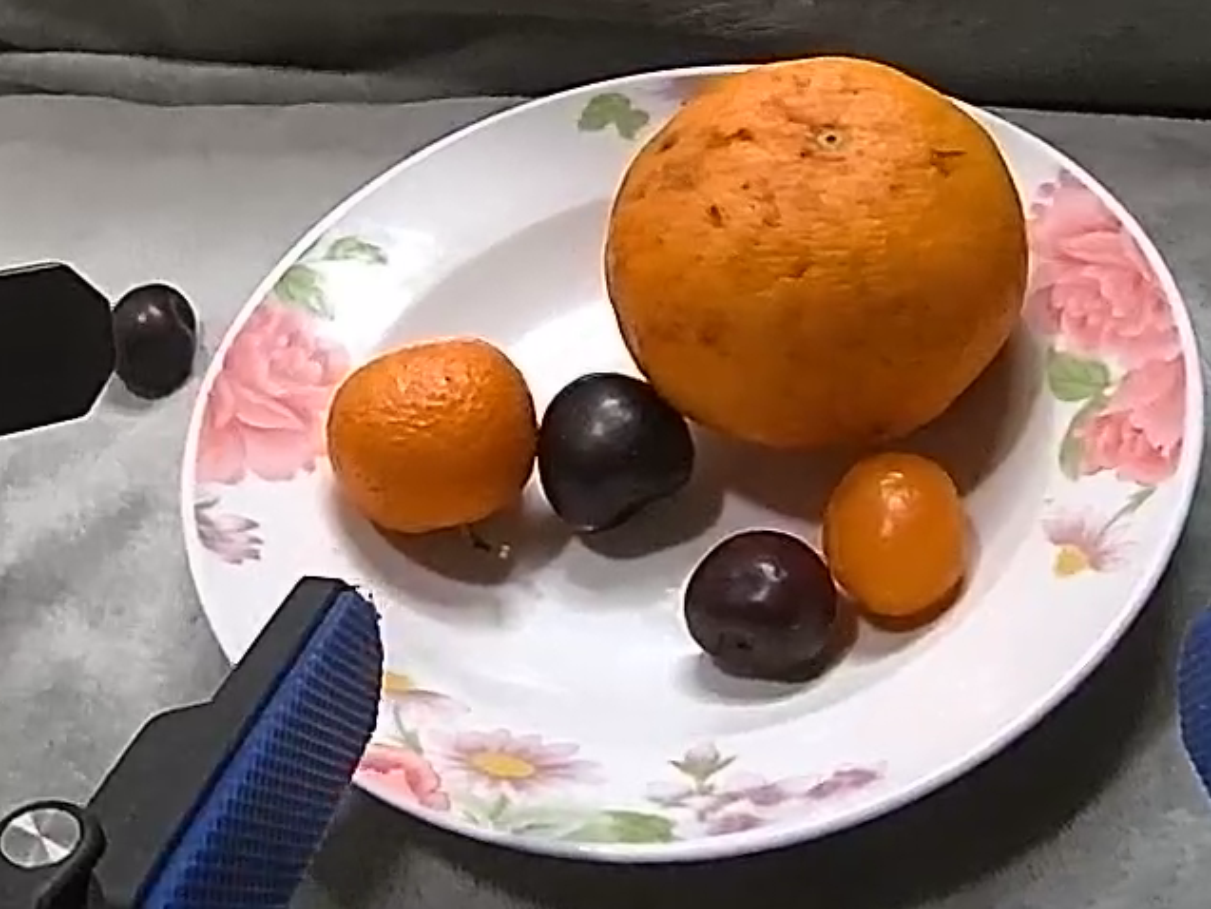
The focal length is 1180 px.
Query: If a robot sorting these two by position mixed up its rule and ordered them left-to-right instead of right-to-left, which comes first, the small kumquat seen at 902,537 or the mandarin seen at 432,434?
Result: the mandarin
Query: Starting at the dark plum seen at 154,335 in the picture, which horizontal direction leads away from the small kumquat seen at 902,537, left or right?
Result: left
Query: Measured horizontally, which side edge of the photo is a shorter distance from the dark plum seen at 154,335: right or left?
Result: left
